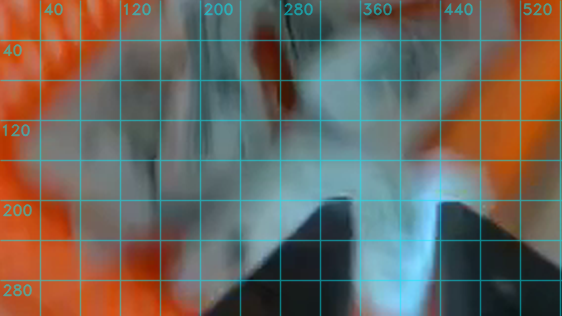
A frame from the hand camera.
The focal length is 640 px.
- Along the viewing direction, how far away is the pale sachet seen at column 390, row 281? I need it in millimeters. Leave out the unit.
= 127
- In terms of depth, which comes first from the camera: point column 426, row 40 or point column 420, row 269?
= point column 420, row 269
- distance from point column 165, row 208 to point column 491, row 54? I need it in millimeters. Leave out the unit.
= 101
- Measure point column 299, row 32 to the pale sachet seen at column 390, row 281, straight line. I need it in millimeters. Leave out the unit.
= 83
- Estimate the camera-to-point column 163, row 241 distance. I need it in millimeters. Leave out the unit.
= 174
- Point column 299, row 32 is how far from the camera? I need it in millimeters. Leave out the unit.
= 182
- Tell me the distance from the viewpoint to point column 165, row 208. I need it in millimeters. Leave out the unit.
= 174
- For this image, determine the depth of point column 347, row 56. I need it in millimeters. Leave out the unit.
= 175
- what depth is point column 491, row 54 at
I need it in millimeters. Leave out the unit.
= 178
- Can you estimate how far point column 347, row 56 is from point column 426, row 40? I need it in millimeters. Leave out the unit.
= 23
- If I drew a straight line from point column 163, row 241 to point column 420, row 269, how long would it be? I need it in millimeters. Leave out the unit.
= 76
